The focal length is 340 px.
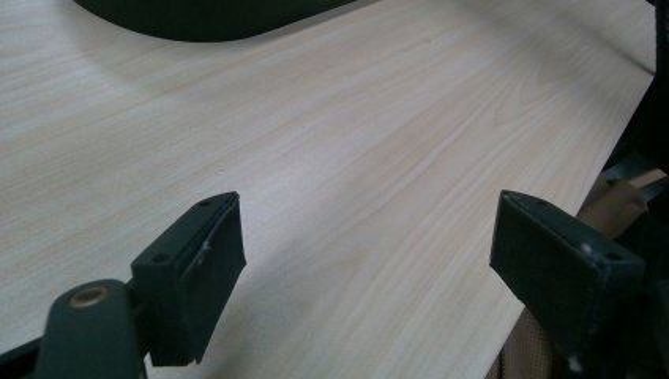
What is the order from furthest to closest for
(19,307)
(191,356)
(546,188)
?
(546,188) → (19,307) → (191,356)

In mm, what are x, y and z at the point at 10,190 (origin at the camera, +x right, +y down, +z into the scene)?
(-120, 0, 126)

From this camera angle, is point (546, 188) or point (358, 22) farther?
point (358, 22)

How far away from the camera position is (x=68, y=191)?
0.431ft

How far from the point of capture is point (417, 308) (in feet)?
0.482

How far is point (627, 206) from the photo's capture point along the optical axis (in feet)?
0.966

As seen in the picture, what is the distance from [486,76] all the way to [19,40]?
0.896 ft

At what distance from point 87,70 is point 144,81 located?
0.081 feet

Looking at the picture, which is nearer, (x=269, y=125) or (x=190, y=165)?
(x=190, y=165)

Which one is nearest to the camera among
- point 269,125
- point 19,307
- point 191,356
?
point 191,356

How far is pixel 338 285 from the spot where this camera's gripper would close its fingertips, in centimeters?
4.4

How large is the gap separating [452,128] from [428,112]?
1.7cm

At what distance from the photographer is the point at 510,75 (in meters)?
0.260

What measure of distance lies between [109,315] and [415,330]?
11.7 centimetres

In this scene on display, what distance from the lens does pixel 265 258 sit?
14.0cm

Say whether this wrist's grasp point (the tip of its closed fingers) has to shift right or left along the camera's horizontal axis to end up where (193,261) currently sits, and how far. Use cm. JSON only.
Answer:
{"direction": "left", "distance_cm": 3.9}

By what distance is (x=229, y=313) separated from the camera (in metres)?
0.126

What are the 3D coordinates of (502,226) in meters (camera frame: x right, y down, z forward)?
(0.044, 0.010, 0.090)

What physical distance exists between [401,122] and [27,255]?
17.9cm

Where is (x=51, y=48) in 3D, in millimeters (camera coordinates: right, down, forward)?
(-133, -67, 160)

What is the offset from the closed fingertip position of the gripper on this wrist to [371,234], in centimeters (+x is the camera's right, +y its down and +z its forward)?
(0.7, 1.3, 4.5)

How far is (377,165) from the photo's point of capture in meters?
0.180

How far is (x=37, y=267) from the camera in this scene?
4.58 inches

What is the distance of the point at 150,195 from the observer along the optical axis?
139 mm

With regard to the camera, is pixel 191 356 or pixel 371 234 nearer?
pixel 191 356

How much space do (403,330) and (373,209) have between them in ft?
0.182

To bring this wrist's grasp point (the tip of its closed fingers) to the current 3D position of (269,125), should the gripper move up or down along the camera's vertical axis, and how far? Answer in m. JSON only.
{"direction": "up", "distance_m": 0.040}
